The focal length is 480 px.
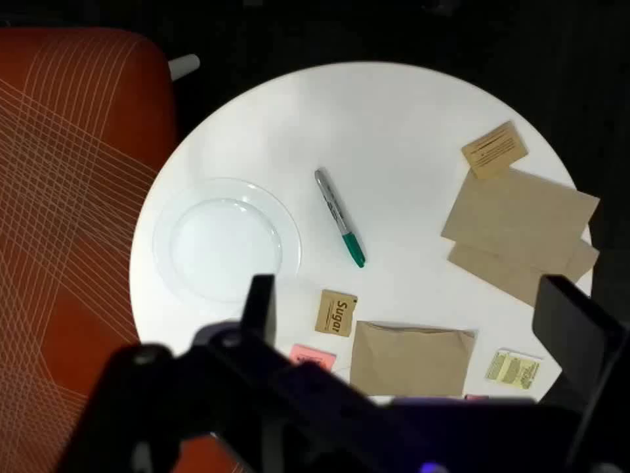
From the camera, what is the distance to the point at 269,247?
61.0 cm

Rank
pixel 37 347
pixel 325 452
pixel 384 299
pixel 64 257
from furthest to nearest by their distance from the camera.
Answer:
pixel 37 347 → pixel 64 257 → pixel 384 299 → pixel 325 452

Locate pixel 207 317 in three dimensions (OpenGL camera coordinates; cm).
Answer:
(-14.5, -10.9, -64.8)

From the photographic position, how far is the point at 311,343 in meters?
0.66

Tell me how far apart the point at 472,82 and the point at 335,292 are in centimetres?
85.5

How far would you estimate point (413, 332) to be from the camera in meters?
0.65

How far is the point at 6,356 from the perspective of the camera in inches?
38.69

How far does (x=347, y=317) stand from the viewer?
644mm

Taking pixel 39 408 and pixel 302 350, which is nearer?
pixel 302 350

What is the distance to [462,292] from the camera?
632 millimetres

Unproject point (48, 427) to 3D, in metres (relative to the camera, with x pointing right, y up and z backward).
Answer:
(-0.579, -0.414, -1.042)

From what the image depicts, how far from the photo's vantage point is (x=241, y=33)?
1230 mm

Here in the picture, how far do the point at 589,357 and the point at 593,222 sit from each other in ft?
4.64

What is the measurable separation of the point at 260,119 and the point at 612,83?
108.8cm

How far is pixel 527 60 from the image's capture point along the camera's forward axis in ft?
4.00

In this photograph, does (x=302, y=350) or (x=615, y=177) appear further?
(x=615, y=177)

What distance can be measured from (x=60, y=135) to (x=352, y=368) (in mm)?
632

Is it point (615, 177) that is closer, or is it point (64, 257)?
point (64, 257)

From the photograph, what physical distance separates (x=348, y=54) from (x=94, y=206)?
0.73 meters

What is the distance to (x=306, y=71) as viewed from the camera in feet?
1.77

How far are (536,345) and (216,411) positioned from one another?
64.1 cm

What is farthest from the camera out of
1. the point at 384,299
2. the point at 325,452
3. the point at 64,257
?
the point at 64,257

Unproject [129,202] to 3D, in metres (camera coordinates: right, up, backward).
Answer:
(-0.336, 0.061, -0.874)
